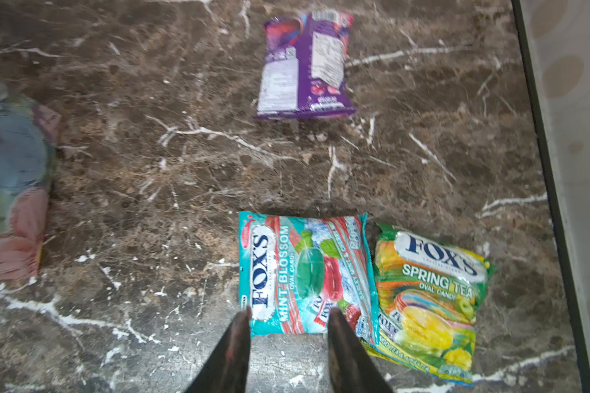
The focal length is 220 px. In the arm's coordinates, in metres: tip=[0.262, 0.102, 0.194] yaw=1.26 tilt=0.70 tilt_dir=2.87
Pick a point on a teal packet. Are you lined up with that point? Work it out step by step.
Teal packet: pixel (301, 270)
Spot straight below the gripper: (290, 279)
Error right in the image ≈ 0.013 m
Error up in the image ≈ 0.008 m
Image right, in the arm's axes = (cos(yaw), sin(yaw)) = (cos(1.26), sin(1.26)) = (0.306, 0.952)
Image up, in the arm's axes = (-sin(yaw), cos(yaw)) = (-0.952, 0.306)
Move = error right × image right + error up × image up = 0.013 × (0.306, 0.952) + 0.008 × (-0.952, 0.306) = (-0.004, 0.015) m
Target = tip + move = (0.262, 0.102) + (-0.004, 0.015) = (0.258, 0.117) m
Length of the move = √((-0.004)² + 0.015²) = 0.016 m
Lined up (within 0.02 m)? 0.016 < 0.02, so yes
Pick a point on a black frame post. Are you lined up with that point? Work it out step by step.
Black frame post: pixel (548, 173)
Spot straight below the gripper: (290, 279)
Error right in the image ≈ 0.358 m
Error up in the image ≈ 0.125 m
Image right, in the arm's axes = (cos(yaw), sin(yaw)) = (cos(1.26), sin(1.26)) = (0.306, 0.952)
Image up, in the arm's axes = (-sin(yaw), cos(yaw)) = (-0.952, 0.306)
Move = error right × image right + error up × image up = 0.358 × (0.306, 0.952) + 0.125 × (-0.952, 0.306) = (-0.009, 0.379) m
Target = tip + move = (0.262, 0.102) + (-0.009, 0.379) = (0.253, 0.481) m
Length of the move = √((-0.009)² + 0.379²) = 0.379 m
Lined up (within 0.02 m)? 0.379 ≥ 0.02, so no
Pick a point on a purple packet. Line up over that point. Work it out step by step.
Purple packet: pixel (306, 68)
Spot straight below the gripper: (290, 279)
Error right in the image ≈ 0.022 m
Error up in the image ≈ 0.243 m
Image right, in the arm's axes = (cos(yaw), sin(yaw)) = (cos(1.26), sin(1.26)) = (0.306, 0.952)
Image up, in the arm's axes = (-sin(yaw), cos(yaw)) = (-0.952, 0.306)
Move = error right × image right + error up × image up = 0.022 × (0.306, 0.952) + 0.243 × (-0.952, 0.306) = (-0.225, 0.095) m
Target = tip + move = (0.262, 0.102) + (-0.225, 0.095) = (0.037, 0.197) m
Length of the move = √((-0.225)² + 0.095²) = 0.244 m
Lined up already (within 0.02 m)? 0.244 ≥ 0.02, so no
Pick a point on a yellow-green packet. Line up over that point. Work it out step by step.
Yellow-green packet: pixel (427, 294)
Spot straight below the gripper: (290, 279)
Error right in the image ≈ 0.142 m
Error up in the image ≈ -0.013 m
Image right, in the arm's axes = (cos(yaw), sin(yaw)) = (cos(1.26), sin(1.26)) = (0.306, 0.952)
Image up, in the arm's axes = (-sin(yaw), cos(yaw)) = (-0.952, 0.306)
Move = error right × image right + error up × image up = 0.142 × (0.306, 0.952) + (-0.013) × (-0.952, 0.306) = (0.056, 0.131) m
Target = tip + move = (0.262, 0.102) + (0.056, 0.131) = (0.318, 0.233) m
Length of the move = √(0.056² + 0.131²) = 0.142 m
Lined up already (within 0.02 m)? 0.142 ≥ 0.02, so no
